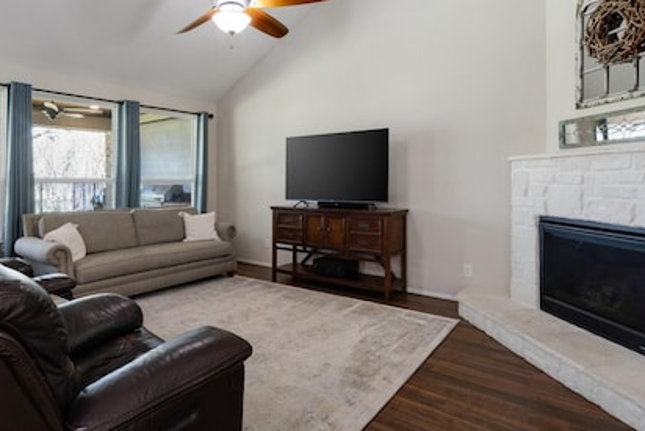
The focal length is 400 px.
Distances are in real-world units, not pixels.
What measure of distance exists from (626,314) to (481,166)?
1.68m

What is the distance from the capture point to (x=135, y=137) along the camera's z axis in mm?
4835

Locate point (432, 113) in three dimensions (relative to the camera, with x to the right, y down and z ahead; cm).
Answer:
(112, -108, 418)

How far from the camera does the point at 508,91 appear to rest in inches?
148

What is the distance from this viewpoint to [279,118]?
5.34 m

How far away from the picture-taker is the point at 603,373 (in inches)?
93.8

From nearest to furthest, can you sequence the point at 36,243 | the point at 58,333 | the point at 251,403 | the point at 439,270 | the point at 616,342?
the point at 58,333, the point at 251,403, the point at 616,342, the point at 36,243, the point at 439,270

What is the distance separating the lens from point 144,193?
546 cm

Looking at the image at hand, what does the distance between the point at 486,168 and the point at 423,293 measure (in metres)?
1.43

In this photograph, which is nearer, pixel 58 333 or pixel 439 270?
pixel 58 333

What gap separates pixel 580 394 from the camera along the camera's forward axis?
2.49 m

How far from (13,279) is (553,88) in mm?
3837

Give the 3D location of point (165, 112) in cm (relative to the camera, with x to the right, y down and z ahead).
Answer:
(-227, -149, 536)

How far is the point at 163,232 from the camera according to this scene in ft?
15.2

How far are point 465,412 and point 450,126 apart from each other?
2.72 metres

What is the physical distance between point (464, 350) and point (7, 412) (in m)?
2.78

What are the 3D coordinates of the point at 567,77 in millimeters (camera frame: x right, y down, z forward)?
(1907, -1102, 3252)

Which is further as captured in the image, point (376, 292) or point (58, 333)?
point (376, 292)

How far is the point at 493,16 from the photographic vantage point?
3772 mm

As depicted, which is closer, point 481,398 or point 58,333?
point 58,333

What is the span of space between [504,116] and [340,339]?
8.25ft

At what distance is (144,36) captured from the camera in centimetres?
416

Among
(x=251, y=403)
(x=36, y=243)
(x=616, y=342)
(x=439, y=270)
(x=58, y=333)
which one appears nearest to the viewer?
(x=58, y=333)
